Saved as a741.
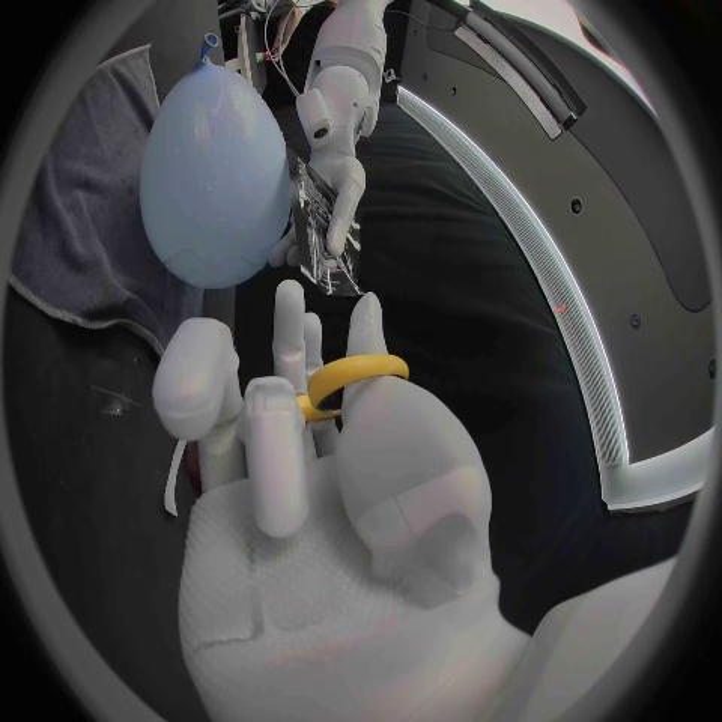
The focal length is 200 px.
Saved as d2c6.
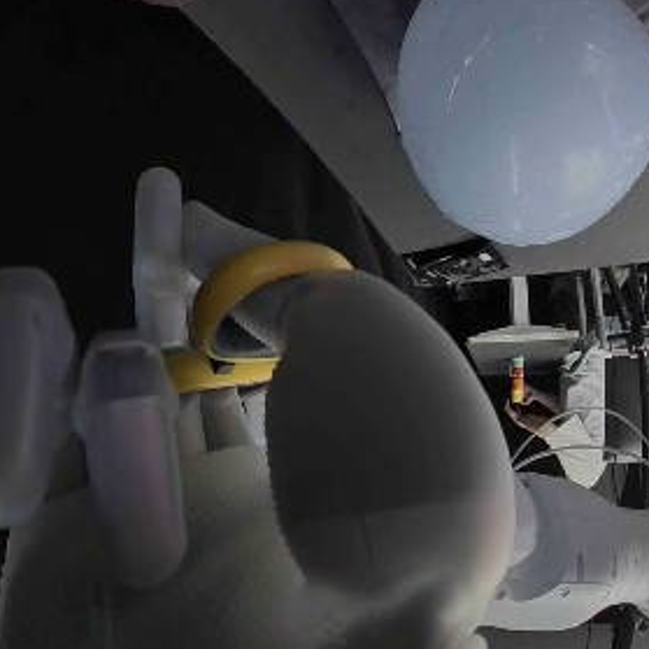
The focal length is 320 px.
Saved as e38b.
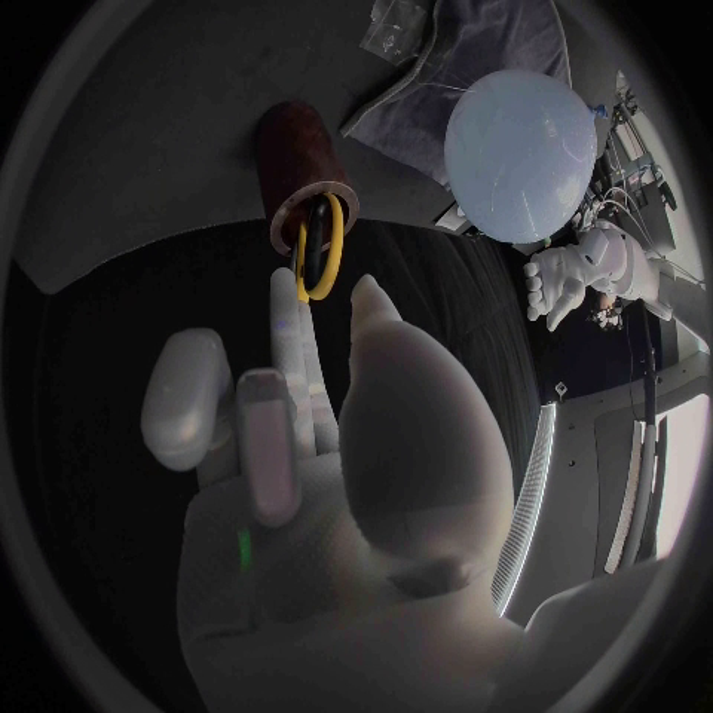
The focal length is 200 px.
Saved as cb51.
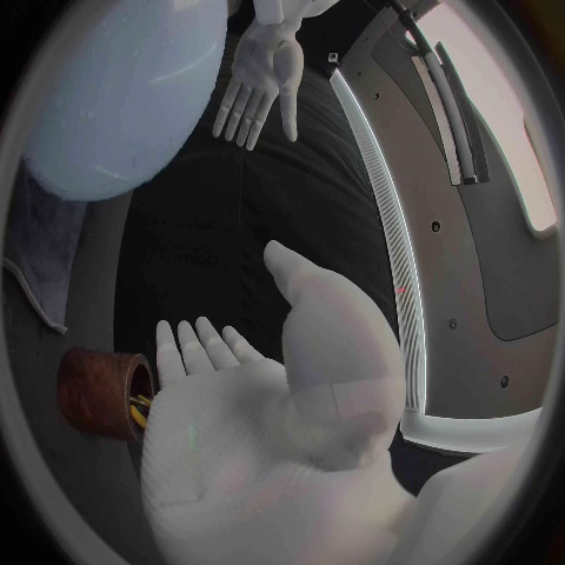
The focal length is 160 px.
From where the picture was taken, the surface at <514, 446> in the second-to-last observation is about 1304 mm away.
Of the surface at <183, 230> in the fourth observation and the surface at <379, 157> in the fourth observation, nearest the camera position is the surface at <183, 230> in the fourth observation.
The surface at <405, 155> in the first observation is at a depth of 1314 mm.
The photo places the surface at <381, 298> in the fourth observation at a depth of 1109 mm.
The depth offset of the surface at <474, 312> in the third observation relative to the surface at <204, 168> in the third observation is 1062 mm.
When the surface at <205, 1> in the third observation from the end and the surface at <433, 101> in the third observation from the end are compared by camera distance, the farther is the surface at <205, 1> in the third observation from the end.
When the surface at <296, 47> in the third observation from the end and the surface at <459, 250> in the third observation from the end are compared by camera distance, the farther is the surface at <459, 250> in the third observation from the end.
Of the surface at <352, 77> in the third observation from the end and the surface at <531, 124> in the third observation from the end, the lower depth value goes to the surface at <531, 124> in the third observation from the end.
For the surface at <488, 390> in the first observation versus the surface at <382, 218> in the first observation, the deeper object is the surface at <382, 218> in the first observation.
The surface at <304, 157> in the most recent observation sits 994 mm from the camera.
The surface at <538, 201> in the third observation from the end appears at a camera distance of 162 mm.
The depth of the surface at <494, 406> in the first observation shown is 744 mm.
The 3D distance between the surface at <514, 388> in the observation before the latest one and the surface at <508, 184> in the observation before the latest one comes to 1891 mm.
